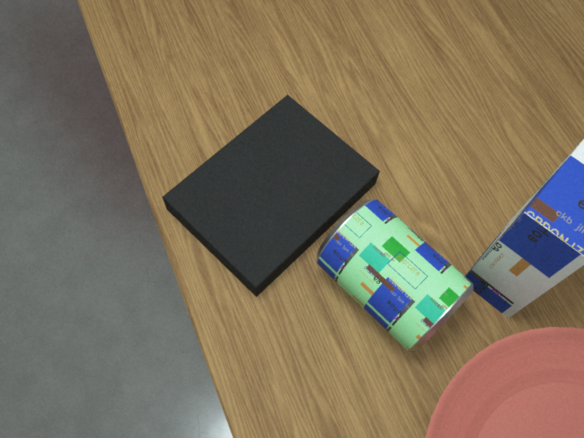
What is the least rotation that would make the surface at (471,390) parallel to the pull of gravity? Approximately 64 degrees.
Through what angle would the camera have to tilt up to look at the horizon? Approximately 65 degrees.
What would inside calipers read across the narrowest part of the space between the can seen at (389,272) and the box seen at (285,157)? Approximately 1.7 centimetres.
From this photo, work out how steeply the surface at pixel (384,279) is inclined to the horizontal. Approximately 34 degrees.
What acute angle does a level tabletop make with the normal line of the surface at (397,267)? Approximately 77 degrees.
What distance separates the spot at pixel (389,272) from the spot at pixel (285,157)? Approximately 15.3 centimetres.
